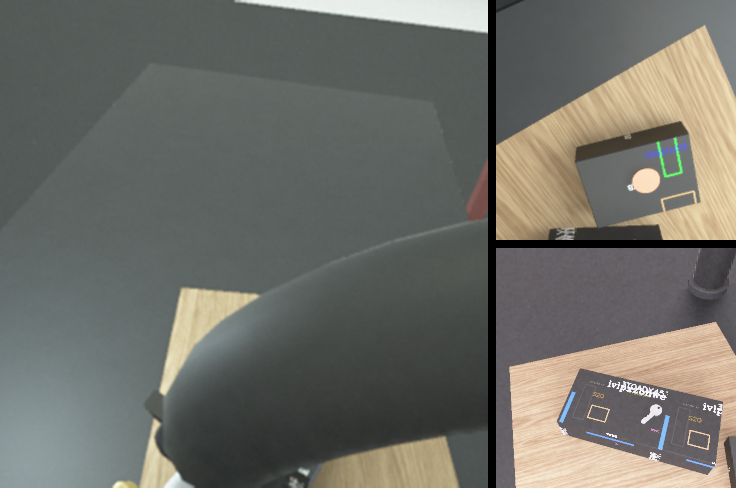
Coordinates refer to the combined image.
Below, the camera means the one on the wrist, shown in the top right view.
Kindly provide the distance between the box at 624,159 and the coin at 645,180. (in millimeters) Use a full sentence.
The straight-line distance between the box at 624,159 and the coin at 645,180 is 24mm.
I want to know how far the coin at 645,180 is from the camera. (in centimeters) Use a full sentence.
The coin at 645,180 has a depth from the camera of 28.7cm.
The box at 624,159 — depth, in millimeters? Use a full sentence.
Seen from the camera, the box at 624,159 lies at a depth of 283mm.
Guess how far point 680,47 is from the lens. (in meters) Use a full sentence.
From where the picture was taken, point 680,47 is about 0.288m away.
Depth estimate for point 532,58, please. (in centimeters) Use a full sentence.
Measured from the camera, point 532,58 is 28.7cm away.
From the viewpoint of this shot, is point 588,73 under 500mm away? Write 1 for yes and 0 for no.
1
